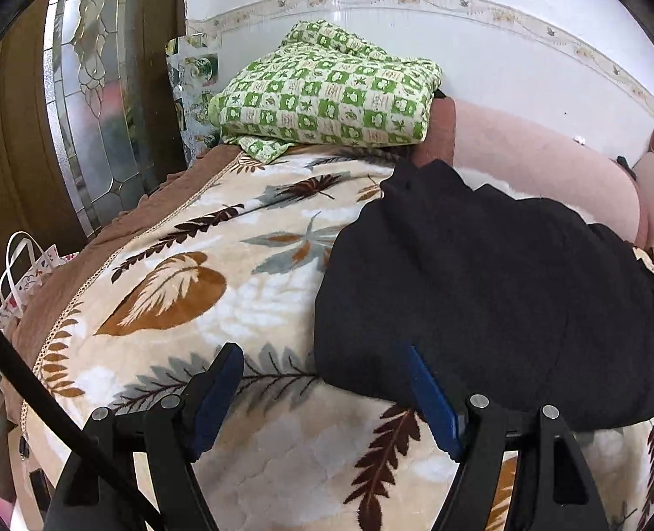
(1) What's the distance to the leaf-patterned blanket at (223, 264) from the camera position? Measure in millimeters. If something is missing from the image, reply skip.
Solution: 286
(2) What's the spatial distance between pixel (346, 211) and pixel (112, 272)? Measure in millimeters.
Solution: 360
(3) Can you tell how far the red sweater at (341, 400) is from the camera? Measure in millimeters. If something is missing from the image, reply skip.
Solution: skip
